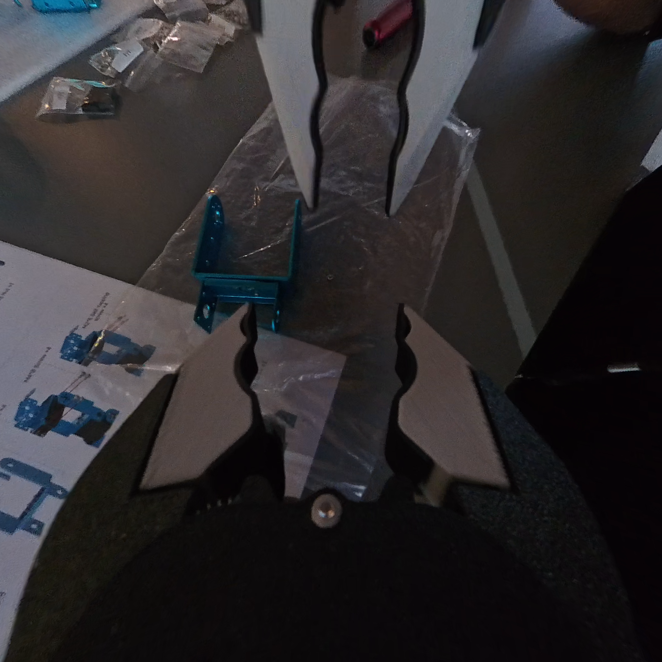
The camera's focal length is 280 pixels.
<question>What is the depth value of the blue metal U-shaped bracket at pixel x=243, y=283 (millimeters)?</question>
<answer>157 millimeters.</answer>
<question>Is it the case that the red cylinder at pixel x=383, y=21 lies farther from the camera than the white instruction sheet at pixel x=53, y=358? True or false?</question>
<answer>True.</answer>
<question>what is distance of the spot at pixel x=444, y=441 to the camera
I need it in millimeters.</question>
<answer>68 millimeters.</answer>
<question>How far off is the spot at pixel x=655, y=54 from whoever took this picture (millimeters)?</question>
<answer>273 millimeters.</answer>
